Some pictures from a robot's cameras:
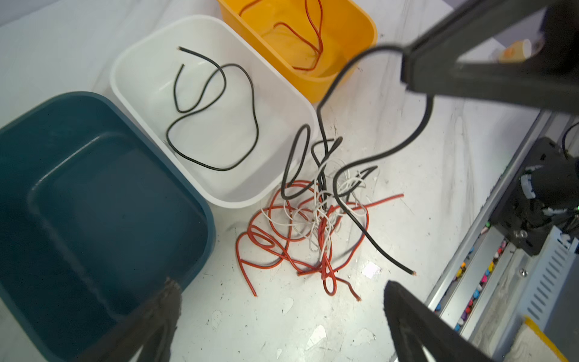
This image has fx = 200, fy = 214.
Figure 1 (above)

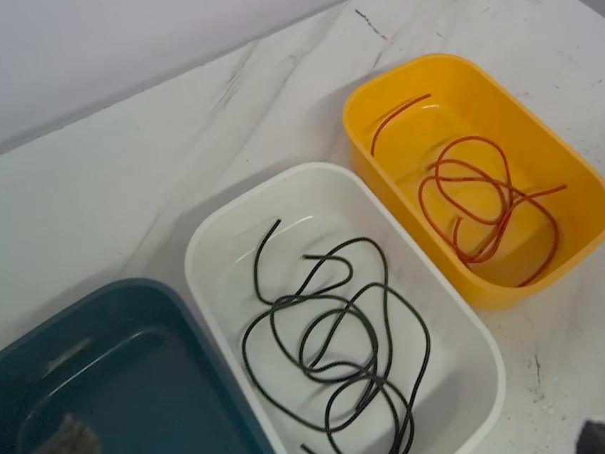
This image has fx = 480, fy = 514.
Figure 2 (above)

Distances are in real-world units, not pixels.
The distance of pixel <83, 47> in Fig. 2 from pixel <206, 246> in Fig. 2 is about twenty-eight centimetres.
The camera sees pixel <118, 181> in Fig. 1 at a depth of twenty-six centimetres.
